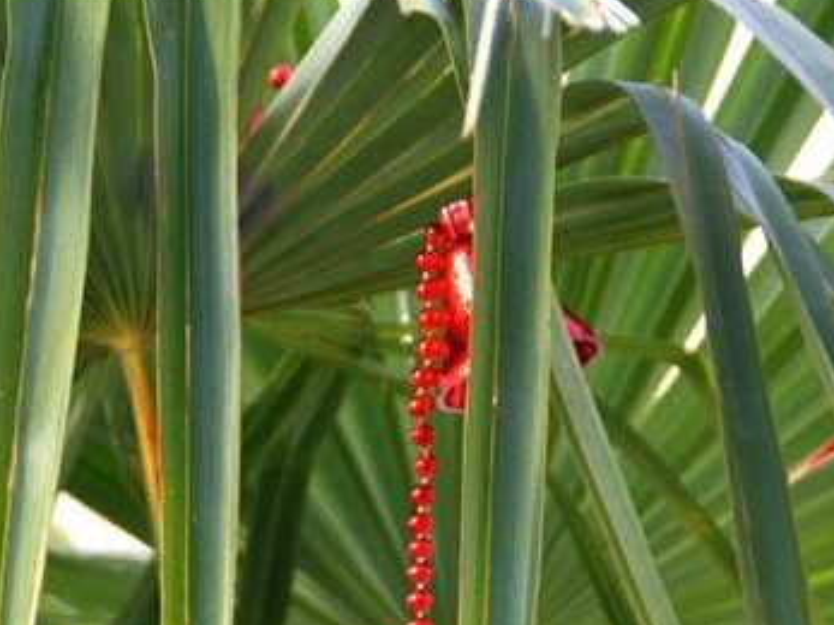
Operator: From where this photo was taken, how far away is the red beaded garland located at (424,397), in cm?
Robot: Approx. 110.8cm
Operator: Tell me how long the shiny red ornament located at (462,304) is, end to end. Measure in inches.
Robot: Approx. 2.0in
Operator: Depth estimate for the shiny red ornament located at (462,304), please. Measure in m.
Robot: Approx. 1.117m
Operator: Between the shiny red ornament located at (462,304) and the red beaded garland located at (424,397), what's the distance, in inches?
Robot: Approx. 1.2in
